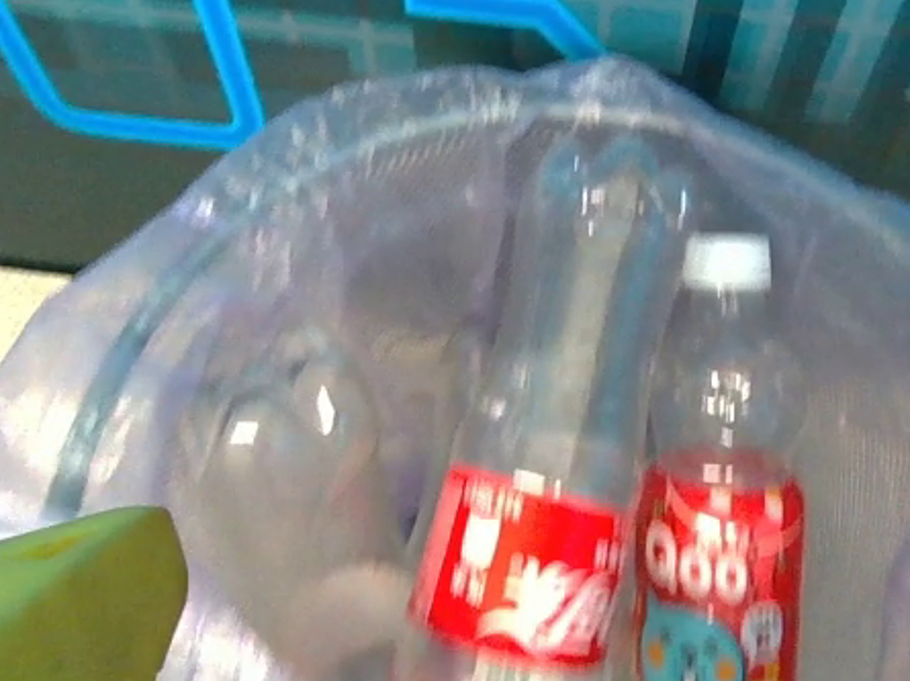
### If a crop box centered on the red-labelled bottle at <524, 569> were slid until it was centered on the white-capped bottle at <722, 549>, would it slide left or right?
Right.

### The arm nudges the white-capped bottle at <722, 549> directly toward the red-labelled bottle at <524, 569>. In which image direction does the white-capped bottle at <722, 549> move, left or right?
Left.

